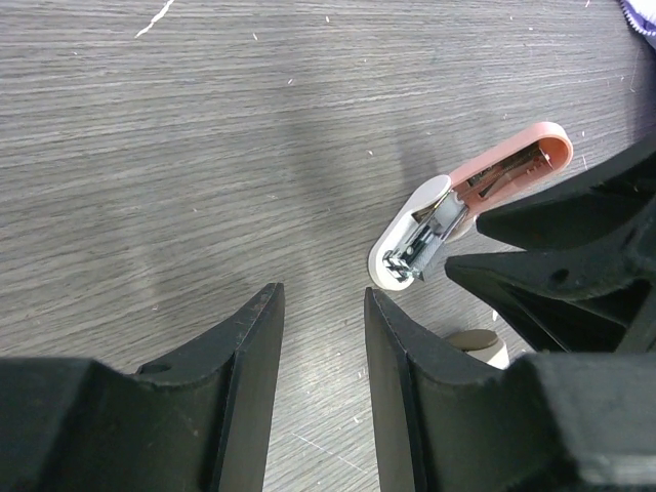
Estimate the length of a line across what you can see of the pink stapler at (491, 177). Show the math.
Real size ~ 11.1 cm
Opposite edges: (370, 273), (557, 125)
Size in pixels = sqrt((557 - 370)**2 + (273 - 125)**2) = 238 px
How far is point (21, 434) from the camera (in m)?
0.030
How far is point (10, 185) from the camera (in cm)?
13.8
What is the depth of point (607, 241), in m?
0.103
